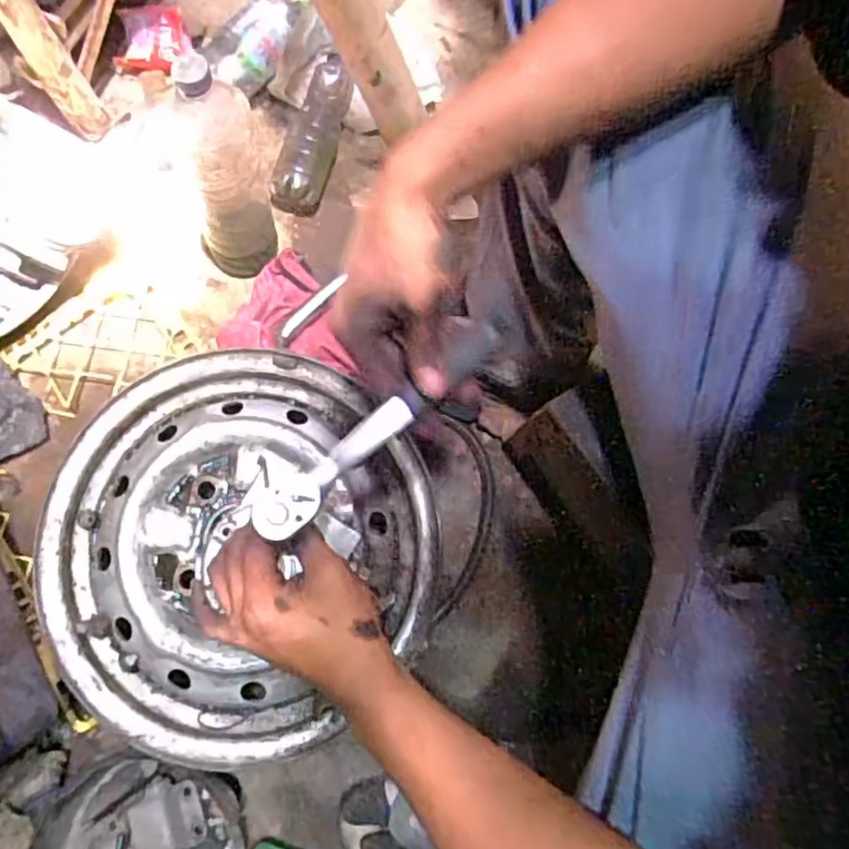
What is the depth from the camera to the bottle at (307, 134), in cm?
89.0
